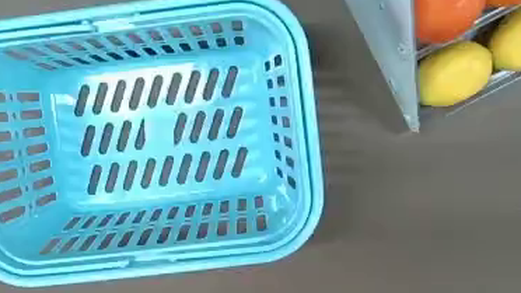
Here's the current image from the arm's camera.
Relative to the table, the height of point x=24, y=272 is 181 millimeters.
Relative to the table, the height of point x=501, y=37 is 43 millimeters.
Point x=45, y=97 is 17 millimeters above the table.
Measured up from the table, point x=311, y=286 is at 0 millimeters.
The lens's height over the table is 642 millimeters.
